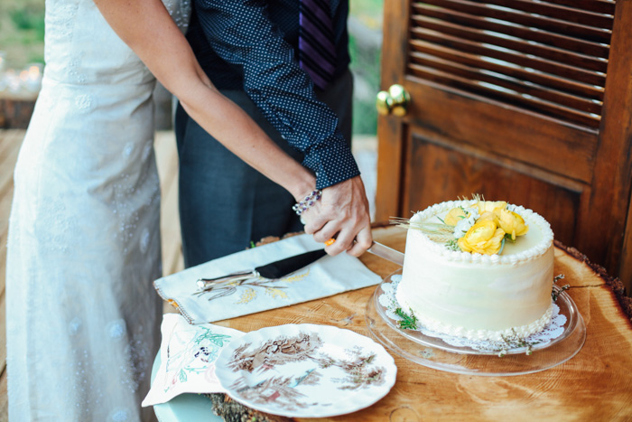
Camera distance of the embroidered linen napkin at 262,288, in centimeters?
It's roughly 149.1 cm from the lens.
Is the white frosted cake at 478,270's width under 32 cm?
yes
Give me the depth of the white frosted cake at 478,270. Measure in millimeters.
1282 mm, roughly.
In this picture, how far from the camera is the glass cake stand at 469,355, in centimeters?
About 133.2 cm from the camera.
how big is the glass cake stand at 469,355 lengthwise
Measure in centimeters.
My estimate is 28.6 cm.
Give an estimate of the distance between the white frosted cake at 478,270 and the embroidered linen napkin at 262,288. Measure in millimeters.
Around 368 mm.
